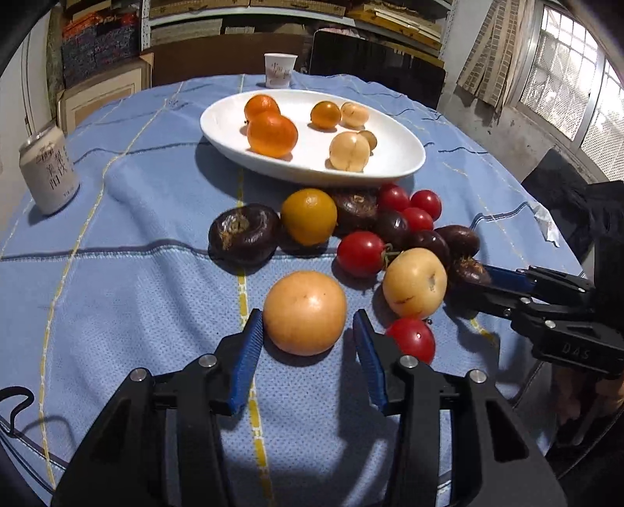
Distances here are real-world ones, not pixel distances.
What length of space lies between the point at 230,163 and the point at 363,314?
0.189 m

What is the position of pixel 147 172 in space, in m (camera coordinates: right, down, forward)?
(-0.162, -0.086, 0.192)

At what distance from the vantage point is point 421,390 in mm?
60

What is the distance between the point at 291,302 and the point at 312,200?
0.224 ft

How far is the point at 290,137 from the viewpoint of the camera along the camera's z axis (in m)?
0.192

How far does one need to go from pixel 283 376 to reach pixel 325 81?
2.278 feet

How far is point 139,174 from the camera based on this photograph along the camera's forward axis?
0.607 ft

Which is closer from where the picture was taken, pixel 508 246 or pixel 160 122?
pixel 508 246

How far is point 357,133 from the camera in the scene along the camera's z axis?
0.652ft

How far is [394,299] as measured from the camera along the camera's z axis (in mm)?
123

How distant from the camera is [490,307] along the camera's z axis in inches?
4.44

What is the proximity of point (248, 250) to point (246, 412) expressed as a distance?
8.9 cm

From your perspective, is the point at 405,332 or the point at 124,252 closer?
the point at 405,332

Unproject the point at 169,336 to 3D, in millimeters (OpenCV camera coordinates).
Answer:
(-75, 43, 109)

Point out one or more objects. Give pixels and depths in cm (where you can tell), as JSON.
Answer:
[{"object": "red tomato", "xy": [411, 338], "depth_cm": 10.4}, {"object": "white oval plate", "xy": [394, 159], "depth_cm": 25.0}, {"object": "pale orange round fruit", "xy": [305, 312], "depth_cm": 10.3}, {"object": "paper cup", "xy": [280, 71], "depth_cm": 39.5}, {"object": "large yellow fruit", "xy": [414, 282], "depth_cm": 11.8}, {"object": "drink can", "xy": [48, 172]}]

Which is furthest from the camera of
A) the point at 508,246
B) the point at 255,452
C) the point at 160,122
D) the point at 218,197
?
the point at 160,122

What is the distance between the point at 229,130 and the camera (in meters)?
0.235

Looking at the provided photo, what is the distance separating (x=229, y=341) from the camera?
9.1cm
